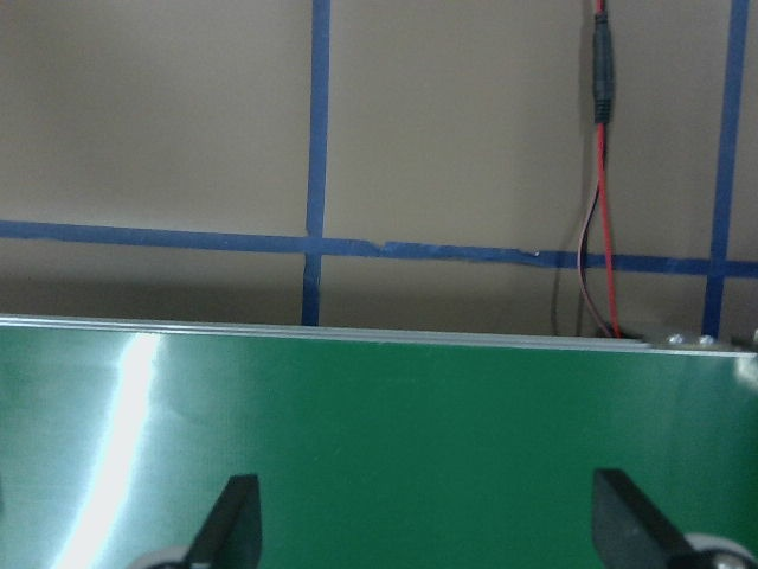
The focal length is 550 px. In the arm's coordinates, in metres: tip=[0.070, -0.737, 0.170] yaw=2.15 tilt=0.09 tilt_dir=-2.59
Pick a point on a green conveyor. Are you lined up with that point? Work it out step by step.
Green conveyor: at (415, 451)
Going straight down, the gripper lands at: (407, 400)
Gap right in the image ~ 0.003 m
Gap up in the image ~ -0.025 m
Image right, in the arm's axes = (cos(yaw), sin(yaw)) = (cos(2.15), sin(2.15)) = (-0.547, 0.837)
Image up, in the arm's axes = (-sin(yaw), cos(yaw)) = (-0.837, -0.547)
Move = gap right * image right + gap up * image up = 0.003 * (-0.547, 0.837) + (-0.025) * (-0.837, -0.547) = (0.019, 0.016) m
New position = tip + move = (0.070, -0.737) + (0.019, 0.016) = (0.089, -0.721) m
Distance to move = sqrt(0.019**2 + 0.016**2) = 0.025 m
Lined up (within 0.02 m)? 0.025 >= 0.02, so no
